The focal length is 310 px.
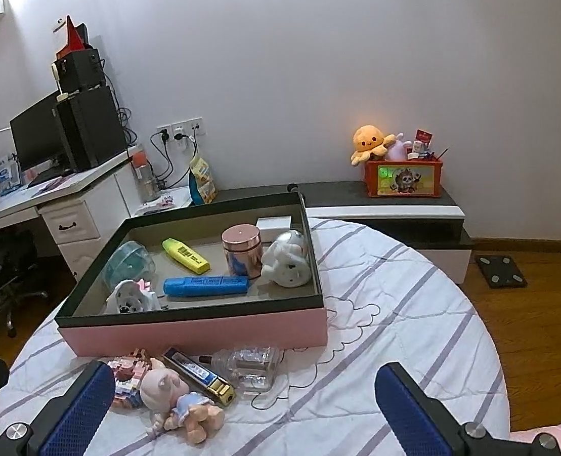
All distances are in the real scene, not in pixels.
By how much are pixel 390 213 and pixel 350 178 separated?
38.4cm

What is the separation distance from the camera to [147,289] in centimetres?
33.4

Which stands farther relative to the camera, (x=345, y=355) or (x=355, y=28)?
(x=355, y=28)

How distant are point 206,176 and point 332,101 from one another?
2.183ft

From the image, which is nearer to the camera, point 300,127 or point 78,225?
point 78,225

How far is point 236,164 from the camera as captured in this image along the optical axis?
1487 mm

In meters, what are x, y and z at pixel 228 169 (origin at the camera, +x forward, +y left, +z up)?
(1.503, 0.249, 0.291)

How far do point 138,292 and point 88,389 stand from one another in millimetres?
238

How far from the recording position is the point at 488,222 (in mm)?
1429

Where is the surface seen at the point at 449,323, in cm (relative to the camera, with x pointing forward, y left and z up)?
(26.4, -16.9, -8.5)

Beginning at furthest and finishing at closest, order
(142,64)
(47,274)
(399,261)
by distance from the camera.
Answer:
1. (47,274)
2. (142,64)
3. (399,261)

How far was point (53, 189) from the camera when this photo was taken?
3.534ft

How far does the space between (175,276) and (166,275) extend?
0.01 metres

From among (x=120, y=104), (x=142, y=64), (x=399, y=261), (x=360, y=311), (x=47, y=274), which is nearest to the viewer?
(x=360, y=311)

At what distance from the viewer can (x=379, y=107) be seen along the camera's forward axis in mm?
1280

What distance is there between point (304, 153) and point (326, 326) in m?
1.25

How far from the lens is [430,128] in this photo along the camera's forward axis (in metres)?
1.28

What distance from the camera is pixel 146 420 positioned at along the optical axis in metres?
0.20

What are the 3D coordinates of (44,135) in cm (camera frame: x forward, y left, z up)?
(129.8, 124.6, 56.8)

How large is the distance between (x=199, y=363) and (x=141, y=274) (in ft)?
0.54

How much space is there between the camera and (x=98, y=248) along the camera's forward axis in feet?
3.81

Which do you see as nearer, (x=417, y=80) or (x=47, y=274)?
(x=417, y=80)

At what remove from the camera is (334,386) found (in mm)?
224
